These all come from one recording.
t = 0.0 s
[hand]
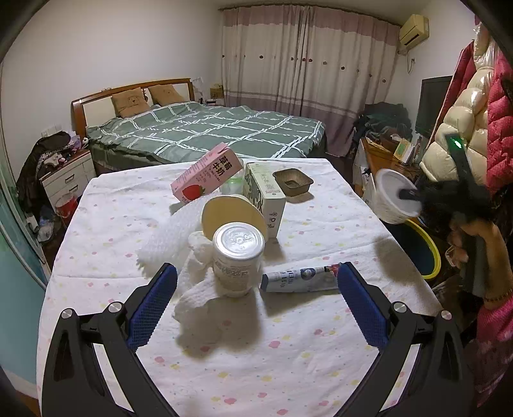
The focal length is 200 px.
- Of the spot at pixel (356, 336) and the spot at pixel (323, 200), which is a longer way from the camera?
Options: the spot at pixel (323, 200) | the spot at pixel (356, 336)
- the spot at pixel (323, 200)
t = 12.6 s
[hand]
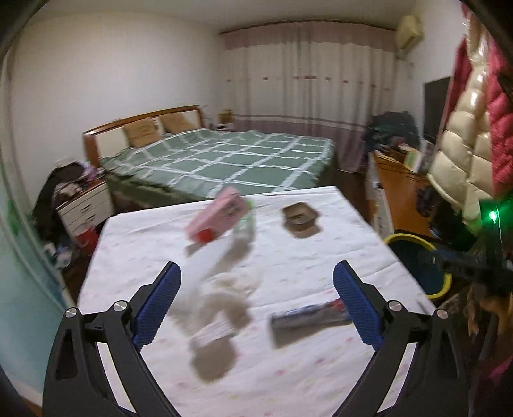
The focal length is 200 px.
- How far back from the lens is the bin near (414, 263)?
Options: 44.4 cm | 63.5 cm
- 44.4 cm
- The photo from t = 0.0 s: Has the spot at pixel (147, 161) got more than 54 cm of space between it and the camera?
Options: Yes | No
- Yes
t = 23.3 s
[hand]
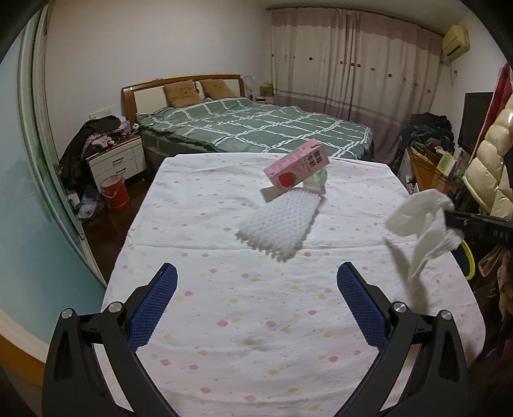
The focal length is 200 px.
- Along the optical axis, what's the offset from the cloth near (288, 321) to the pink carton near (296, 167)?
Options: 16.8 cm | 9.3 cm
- 16.8 cm
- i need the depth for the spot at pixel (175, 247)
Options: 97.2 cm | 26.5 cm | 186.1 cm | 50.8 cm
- 26.5 cm
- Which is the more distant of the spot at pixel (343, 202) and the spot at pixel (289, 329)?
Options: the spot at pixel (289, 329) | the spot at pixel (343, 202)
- the spot at pixel (343, 202)
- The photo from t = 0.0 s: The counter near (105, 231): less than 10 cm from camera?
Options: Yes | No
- No
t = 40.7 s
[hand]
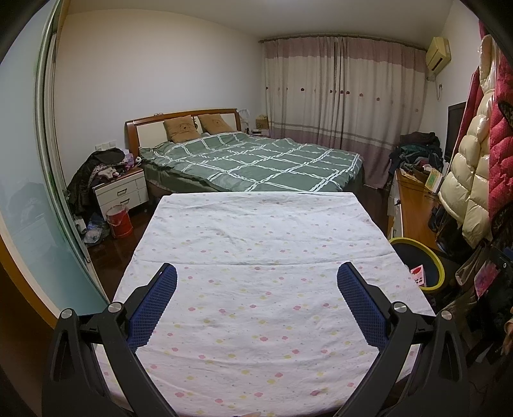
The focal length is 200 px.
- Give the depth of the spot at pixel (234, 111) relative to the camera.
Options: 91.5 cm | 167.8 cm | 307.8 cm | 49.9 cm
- 307.8 cm
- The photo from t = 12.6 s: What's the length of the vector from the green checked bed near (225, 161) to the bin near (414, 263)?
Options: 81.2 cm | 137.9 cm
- 137.9 cm
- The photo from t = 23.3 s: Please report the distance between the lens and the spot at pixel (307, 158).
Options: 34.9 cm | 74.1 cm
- 34.9 cm
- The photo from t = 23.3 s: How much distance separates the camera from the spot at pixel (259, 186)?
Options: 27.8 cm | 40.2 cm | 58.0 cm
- 40.2 cm
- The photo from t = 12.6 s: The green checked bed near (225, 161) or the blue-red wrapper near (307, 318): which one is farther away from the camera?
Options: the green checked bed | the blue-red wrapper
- the green checked bed
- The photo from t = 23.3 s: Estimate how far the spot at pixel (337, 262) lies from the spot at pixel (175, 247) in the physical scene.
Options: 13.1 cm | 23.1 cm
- 23.1 cm
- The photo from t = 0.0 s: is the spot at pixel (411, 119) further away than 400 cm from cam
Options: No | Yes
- No
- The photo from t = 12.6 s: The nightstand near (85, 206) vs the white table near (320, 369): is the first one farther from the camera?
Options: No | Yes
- Yes
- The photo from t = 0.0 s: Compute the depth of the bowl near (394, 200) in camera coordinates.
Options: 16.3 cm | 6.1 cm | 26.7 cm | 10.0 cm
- 26.7 cm
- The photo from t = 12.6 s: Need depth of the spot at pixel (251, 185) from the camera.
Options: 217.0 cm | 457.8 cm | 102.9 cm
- 102.9 cm
